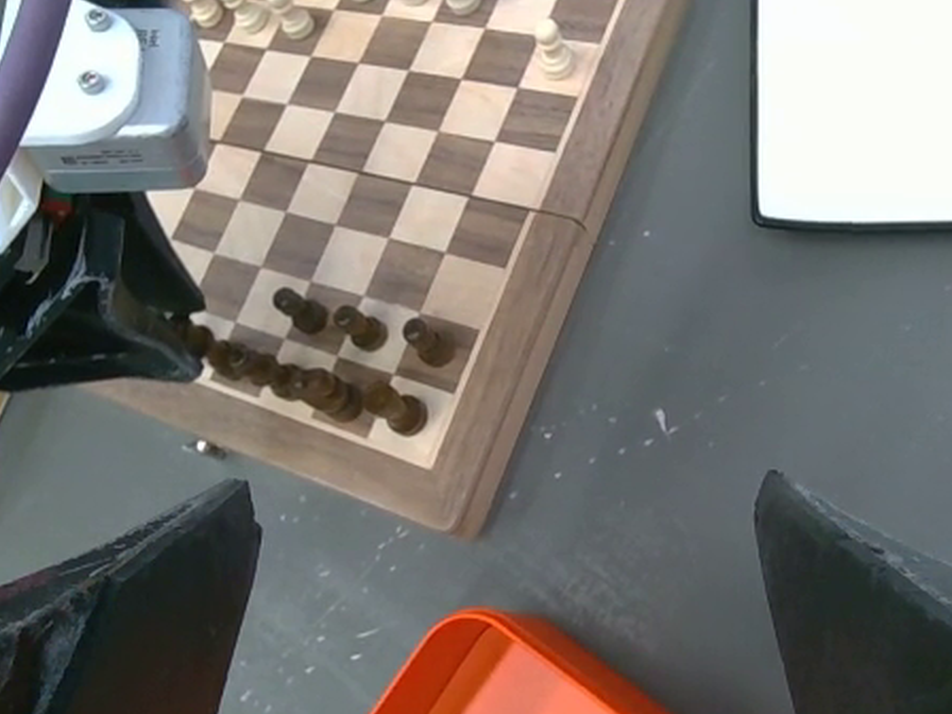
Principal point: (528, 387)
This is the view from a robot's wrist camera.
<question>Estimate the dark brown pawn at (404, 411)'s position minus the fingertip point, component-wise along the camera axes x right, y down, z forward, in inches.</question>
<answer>(-1.8, -0.4, 7.5)</answer>
